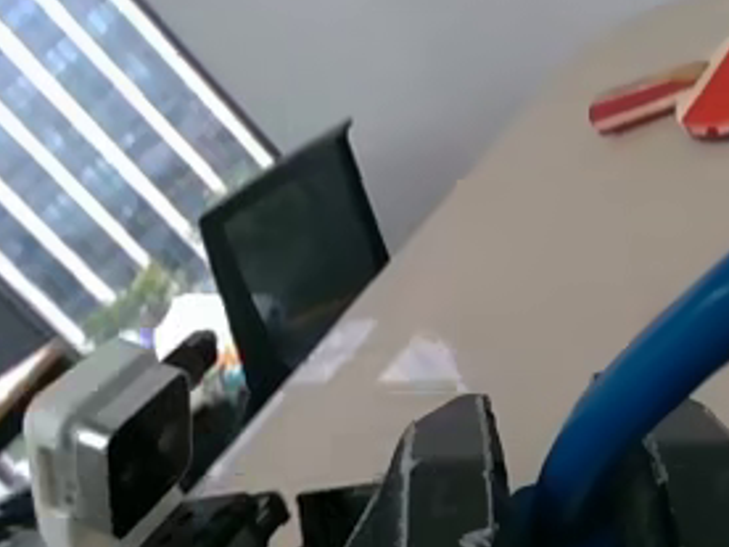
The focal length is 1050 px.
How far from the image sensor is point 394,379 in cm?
60.1

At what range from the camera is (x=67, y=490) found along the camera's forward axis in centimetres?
29.9

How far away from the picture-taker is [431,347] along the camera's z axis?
0.596 m

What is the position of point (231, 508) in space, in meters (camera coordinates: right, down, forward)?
(-0.040, 0.072, 0.322)

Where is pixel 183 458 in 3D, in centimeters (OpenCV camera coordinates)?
(-5.5, 5.7, 32.1)

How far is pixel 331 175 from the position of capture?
1.076 m

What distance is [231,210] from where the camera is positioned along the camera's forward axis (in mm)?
1230

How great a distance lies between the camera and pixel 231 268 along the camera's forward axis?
1252mm

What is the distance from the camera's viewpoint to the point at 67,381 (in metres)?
0.308

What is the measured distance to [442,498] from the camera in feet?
0.240

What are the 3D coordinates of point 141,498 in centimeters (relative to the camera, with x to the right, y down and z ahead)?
(-6.5, 6.6, 30.7)

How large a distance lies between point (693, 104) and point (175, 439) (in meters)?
0.368

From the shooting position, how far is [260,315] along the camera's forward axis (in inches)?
49.29
